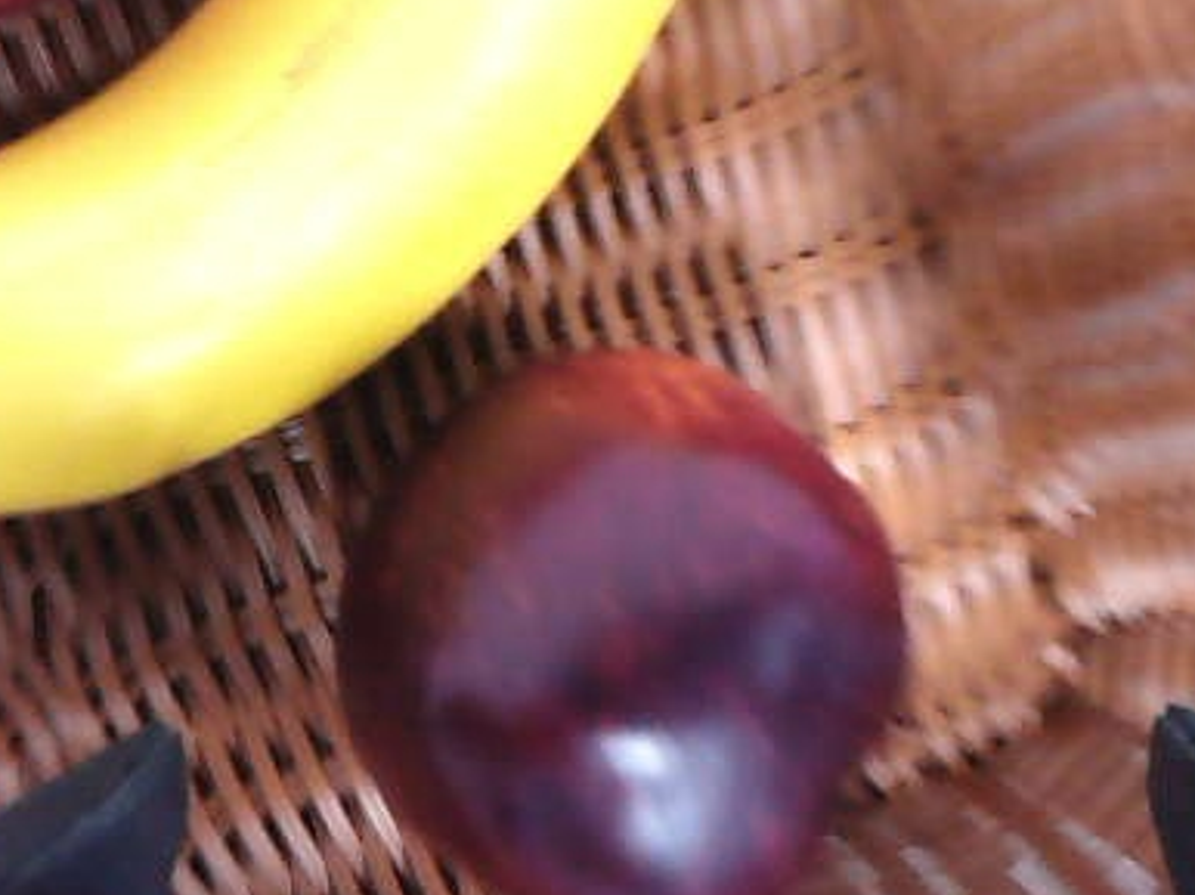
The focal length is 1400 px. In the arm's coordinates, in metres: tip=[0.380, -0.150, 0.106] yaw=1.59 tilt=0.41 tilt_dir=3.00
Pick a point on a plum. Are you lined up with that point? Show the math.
Plum: pixel (630, 648)
Going straight down, the gripper lands at: (678, 738)
Offset right in the image: about -0.004 m
Offset up in the image: about 0.008 m
Image right, in the arm's axes = (cos(yaw), sin(yaw)) = (cos(1.59), sin(1.59)) = (-0.019, 1.000)
Image up, in the arm's axes = (-sin(yaw), cos(yaw)) = (-1.000, -0.019)
Move = offset right * image right + offset up * image up = -0.004 * (-0.019, 1.000) + 0.008 * (-1.000, -0.019) = (-0.008, -0.004) m
Target = tip + move = (0.380, -0.150) + (-0.008, -0.004) = (0.372, -0.154) m
Distance to move = sqrt((-0.008)^2 + (-0.004)^2) = 0.009 m
Lined up (within 0.02 m)? 0.009 < 0.02, so yes
